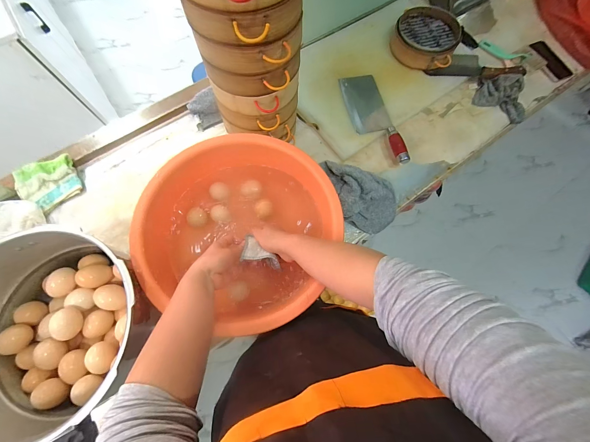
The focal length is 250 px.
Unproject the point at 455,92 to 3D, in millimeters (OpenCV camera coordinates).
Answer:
(455, -365, 719)

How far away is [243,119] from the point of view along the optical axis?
51.4 centimetres

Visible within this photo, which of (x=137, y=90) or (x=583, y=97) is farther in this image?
(x=583, y=97)

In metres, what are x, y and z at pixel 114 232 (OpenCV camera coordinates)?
(-0.396, 0.026, 0.554)

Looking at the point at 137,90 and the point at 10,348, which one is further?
the point at 137,90

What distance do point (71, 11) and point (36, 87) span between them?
1423mm

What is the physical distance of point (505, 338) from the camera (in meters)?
0.184

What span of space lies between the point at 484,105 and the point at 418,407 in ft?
2.705

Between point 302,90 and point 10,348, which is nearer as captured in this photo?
point 10,348

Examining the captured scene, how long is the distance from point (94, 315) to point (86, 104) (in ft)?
3.026

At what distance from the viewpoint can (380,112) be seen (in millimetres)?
661

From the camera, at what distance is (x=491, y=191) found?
1.330 m

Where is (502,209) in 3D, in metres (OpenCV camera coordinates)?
(1.096, -0.063, 1.337)

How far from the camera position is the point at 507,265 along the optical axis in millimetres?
1360

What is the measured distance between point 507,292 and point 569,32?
1135mm

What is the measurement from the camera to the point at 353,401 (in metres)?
0.190

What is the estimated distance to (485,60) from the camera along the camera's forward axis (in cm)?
76.6

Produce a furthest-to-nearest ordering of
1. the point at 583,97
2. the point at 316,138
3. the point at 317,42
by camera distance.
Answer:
the point at 583,97 → the point at 317,42 → the point at 316,138

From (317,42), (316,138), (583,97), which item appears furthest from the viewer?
(583,97)

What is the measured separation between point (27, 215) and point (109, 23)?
1870 millimetres

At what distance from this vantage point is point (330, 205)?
1.513ft

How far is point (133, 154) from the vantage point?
61.2 cm

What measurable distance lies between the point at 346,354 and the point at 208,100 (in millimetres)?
652
